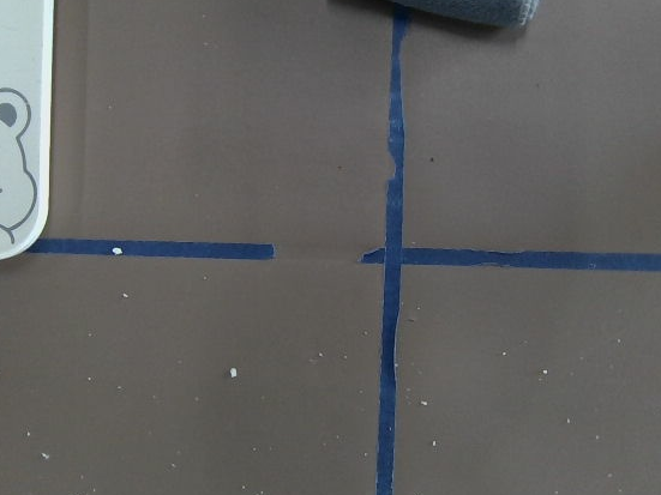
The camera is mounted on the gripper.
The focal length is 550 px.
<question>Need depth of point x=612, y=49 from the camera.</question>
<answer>roughly 31.5 cm</answer>
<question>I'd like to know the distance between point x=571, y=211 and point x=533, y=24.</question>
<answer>roughly 11.2 cm</answer>
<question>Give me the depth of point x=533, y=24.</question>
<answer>roughly 32.1 cm</answer>
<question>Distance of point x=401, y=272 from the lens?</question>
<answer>roughly 32.9 cm</answer>
